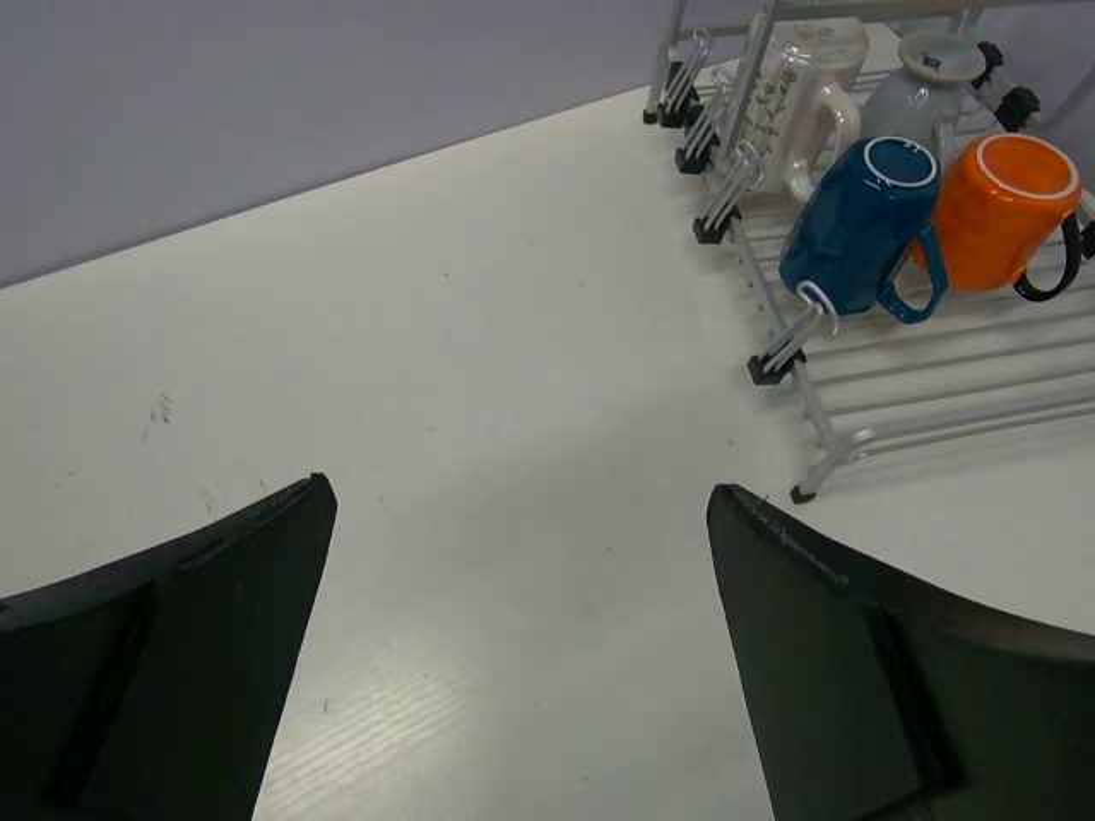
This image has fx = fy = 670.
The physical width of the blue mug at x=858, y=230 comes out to 9.2cm.
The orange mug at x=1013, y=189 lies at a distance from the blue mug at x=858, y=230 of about 11.9cm.
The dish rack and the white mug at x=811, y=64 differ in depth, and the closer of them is the white mug.
